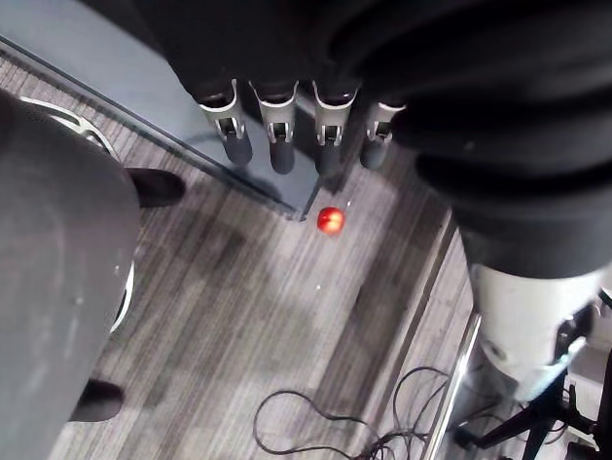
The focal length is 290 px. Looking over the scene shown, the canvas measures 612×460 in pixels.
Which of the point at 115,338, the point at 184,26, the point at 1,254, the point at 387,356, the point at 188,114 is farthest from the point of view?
the point at 387,356

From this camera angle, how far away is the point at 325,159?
0.165 m

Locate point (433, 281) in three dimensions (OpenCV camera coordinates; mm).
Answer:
(353, 141, 802)

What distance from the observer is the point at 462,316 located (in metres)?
0.853

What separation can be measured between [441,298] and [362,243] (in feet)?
1.020

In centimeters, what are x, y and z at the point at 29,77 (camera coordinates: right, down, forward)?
(-42.5, -23.4, 47.3)

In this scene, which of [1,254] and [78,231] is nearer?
[1,254]

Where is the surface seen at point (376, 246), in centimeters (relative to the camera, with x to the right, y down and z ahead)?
(17.5, 4.0, 72.7)

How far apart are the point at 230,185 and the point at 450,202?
0.556 m

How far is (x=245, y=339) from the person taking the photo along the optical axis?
616 mm

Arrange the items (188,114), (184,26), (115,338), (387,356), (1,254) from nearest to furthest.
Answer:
(184,26) < (1,254) < (188,114) < (115,338) < (387,356)

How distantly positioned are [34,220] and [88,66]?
0.383 metres

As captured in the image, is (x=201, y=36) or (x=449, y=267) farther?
(x=449, y=267)

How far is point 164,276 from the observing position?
1.824 ft

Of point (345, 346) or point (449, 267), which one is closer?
point (345, 346)

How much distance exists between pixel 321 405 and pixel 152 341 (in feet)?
1.339

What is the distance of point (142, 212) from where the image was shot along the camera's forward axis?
1.768ft

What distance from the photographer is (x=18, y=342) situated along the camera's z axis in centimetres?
13.6

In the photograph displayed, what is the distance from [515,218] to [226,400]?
26.74 inches

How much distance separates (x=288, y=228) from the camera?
641 mm

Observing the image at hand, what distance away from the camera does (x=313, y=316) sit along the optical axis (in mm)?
671

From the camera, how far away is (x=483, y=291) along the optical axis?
0.094 metres

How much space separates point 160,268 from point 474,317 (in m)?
0.702
